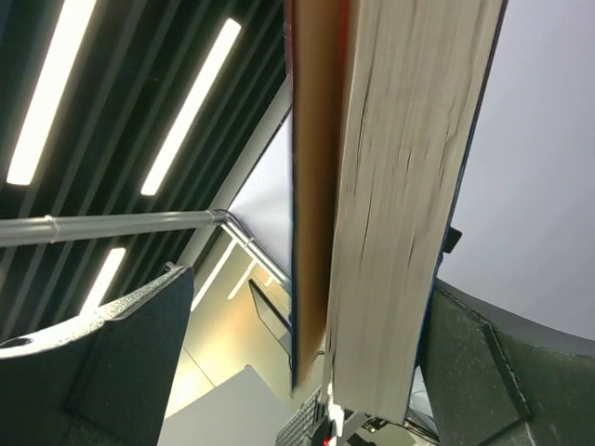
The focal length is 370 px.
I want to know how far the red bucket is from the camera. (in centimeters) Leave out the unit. Red bucket not visible
